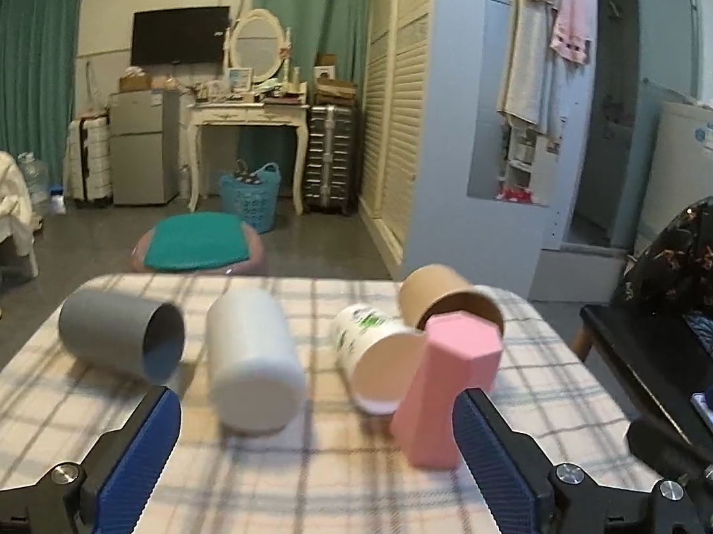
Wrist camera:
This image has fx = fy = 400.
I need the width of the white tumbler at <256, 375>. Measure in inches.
That'd be about 2.4 inches.
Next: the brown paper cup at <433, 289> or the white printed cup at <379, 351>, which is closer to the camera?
The white printed cup is nearer.
